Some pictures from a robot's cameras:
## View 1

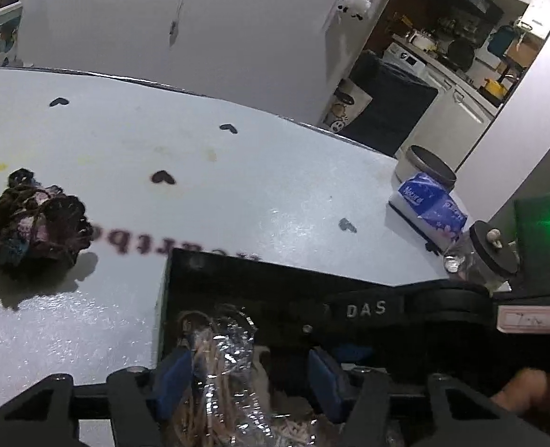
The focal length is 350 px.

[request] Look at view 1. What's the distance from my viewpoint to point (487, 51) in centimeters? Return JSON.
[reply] {"answer_cm": 226.0}
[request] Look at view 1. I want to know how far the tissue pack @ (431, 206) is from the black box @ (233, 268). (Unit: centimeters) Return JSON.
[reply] {"answer_cm": 37.4}
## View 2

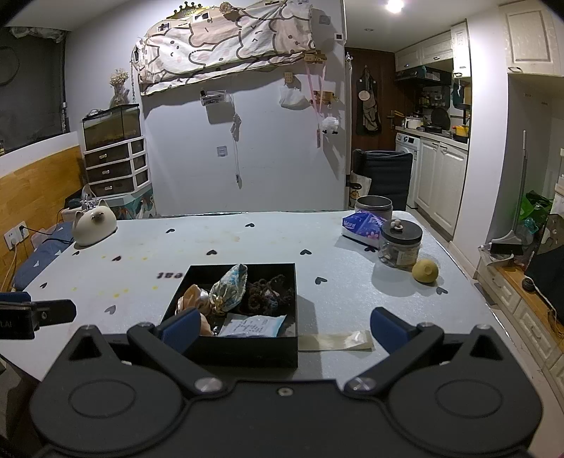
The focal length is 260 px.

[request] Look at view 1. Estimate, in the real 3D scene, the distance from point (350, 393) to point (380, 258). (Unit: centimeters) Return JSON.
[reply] {"answer_cm": 36.0}
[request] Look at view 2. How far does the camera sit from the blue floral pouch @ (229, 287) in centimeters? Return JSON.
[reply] {"answer_cm": 38.9}
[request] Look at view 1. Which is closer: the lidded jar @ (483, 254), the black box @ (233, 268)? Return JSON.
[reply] {"answer": "black box"}
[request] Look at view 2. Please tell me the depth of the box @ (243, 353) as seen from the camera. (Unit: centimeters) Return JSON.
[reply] {"answer_cm": 33.0}
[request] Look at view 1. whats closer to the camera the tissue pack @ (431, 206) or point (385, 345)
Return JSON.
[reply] {"answer": "point (385, 345)"}
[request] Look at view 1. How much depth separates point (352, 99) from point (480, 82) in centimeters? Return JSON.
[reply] {"answer_cm": 104.0}
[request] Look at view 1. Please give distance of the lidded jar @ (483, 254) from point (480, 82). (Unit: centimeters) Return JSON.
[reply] {"answer_cm": 263.9}
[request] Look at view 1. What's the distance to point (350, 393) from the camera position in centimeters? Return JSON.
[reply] {"answer_cm": 9.1}
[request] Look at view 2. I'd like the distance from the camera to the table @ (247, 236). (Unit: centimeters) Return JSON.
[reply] {"answer_cm": 72.2}
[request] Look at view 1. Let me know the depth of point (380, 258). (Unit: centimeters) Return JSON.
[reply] {"answer_cm": 43.2}
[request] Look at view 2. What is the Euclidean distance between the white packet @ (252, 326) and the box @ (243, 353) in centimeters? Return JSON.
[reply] {"answer_cm": 4.3}
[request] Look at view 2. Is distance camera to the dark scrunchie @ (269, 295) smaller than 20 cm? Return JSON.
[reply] {"answer": false}
